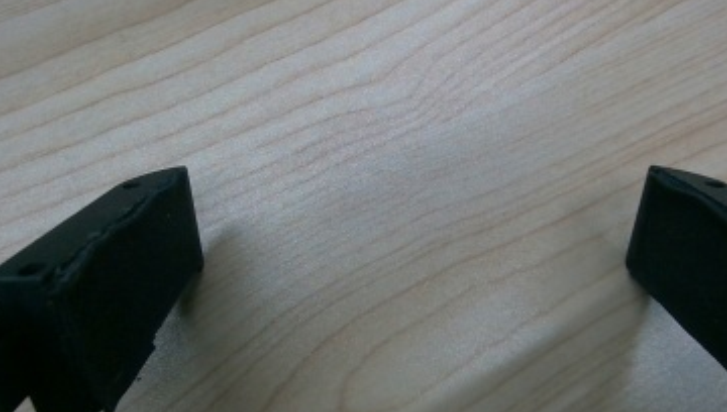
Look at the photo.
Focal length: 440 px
**Question:** Would you say the spot at (544, 5) is behind the spot at (707, 388), depth-wise, from the camera's view? Return JSON.
**Answer:** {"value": true}

**Question:** Say the depth of the spot at (223, 128). Give it in inches. Return JSON.
**Answer:** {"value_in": 4.4}

**Question:** please estimate depth for the spot at (616, 1)
Give it in inches. Return JSON.
**Answer:** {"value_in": 5.0}

**Question:** Give the depth of the spot at (588, 31) relative to the camera. Give it in inches. Return JSON.
**Answer:** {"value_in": 4.8}

**Question:** Find the distance between the spot at (122, 106) and the camera. Give it in inches. Return JSON.
**Answer:** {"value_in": 4.5}

